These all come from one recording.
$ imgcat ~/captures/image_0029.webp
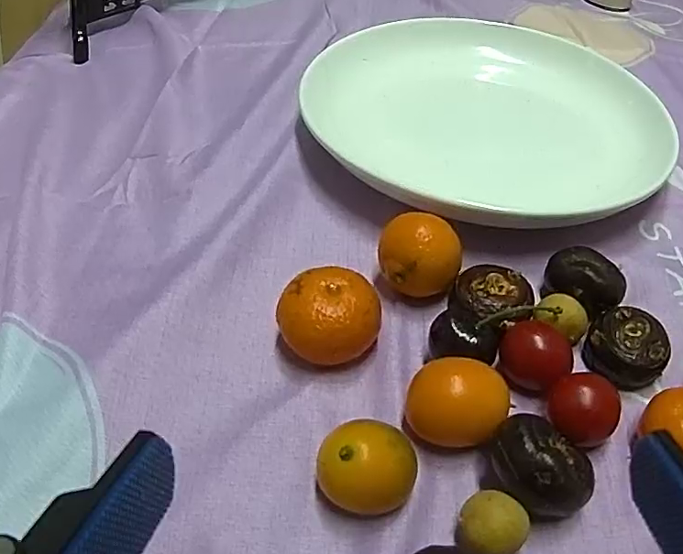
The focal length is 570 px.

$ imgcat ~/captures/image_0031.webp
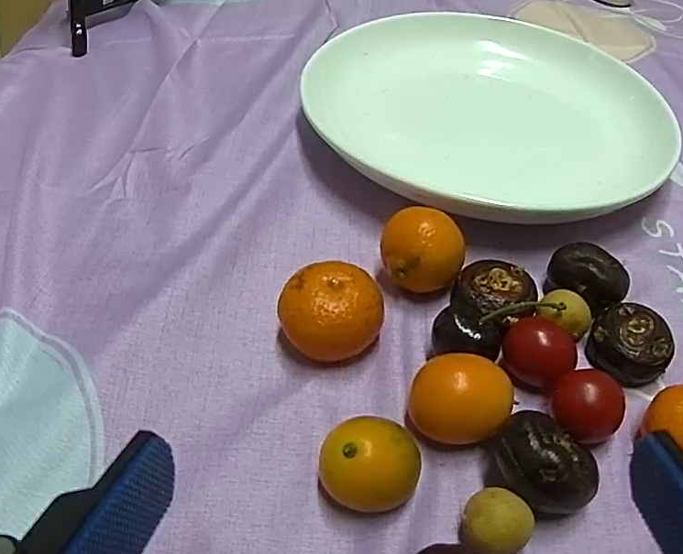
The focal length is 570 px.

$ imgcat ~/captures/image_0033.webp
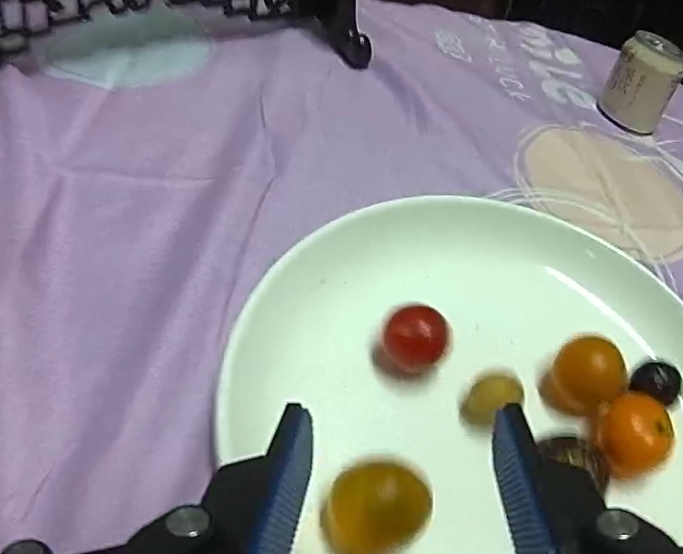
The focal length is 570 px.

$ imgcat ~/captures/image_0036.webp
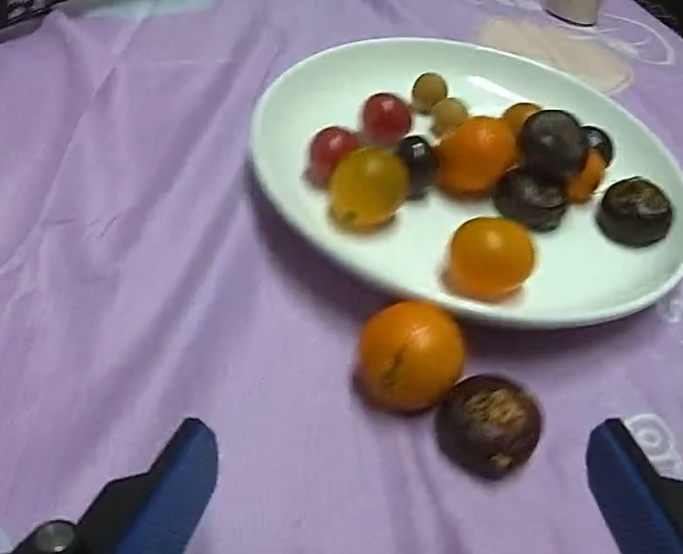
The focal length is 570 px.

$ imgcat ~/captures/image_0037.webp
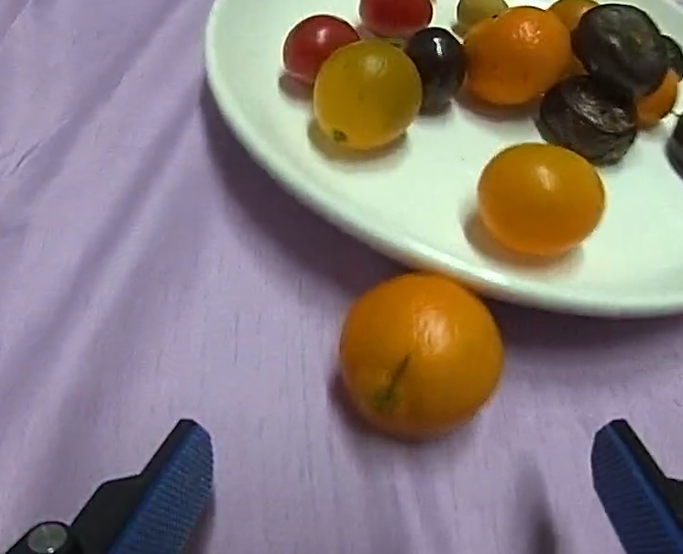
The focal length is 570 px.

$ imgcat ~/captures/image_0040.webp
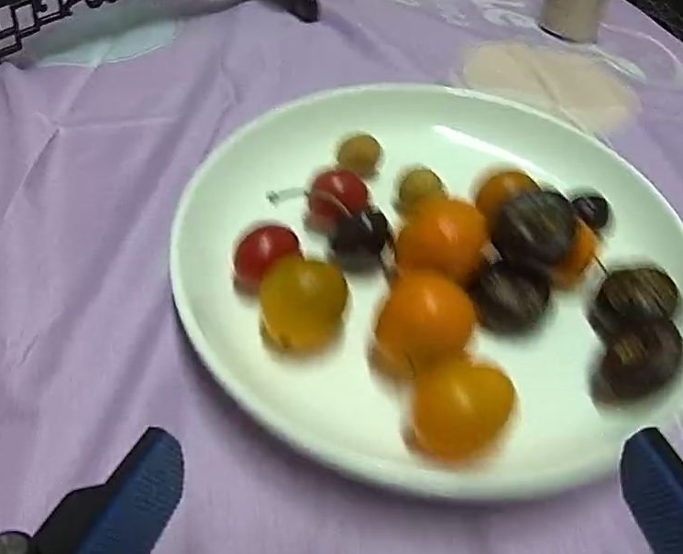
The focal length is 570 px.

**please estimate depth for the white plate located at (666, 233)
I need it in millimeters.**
About 264 mm from the camera.

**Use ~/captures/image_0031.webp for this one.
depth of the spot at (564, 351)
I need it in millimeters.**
Somewhere near 221 mm.

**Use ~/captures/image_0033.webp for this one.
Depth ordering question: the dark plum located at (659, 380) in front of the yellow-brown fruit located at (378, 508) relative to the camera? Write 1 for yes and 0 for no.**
0

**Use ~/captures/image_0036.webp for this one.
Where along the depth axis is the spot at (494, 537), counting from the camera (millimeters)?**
About 182 mm from the camera.

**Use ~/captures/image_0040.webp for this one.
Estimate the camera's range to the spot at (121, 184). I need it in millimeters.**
It's 322 mm away.

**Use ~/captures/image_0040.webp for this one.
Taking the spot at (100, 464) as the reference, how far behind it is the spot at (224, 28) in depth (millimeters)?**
Estimated 297 mm.

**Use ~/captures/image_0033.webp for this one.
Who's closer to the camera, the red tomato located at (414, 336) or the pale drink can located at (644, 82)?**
The red tomato sits closer.

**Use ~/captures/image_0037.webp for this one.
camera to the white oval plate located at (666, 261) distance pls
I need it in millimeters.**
178 mm from the camera.

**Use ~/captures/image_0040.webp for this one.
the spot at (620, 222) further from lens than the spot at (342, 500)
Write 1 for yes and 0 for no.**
1

